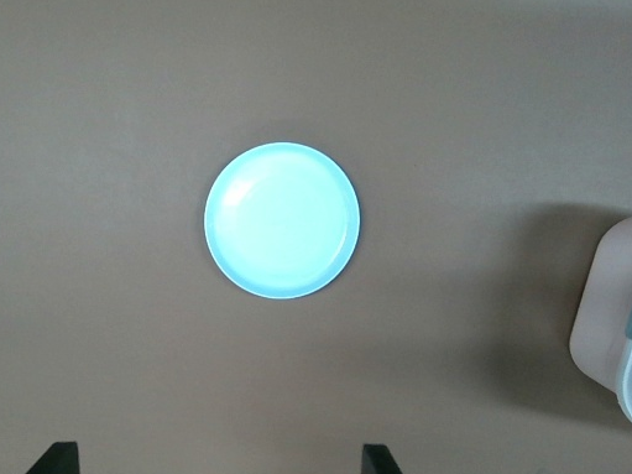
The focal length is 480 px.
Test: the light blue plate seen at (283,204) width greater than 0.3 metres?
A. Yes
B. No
B
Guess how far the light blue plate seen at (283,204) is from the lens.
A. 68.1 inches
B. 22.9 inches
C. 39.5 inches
B
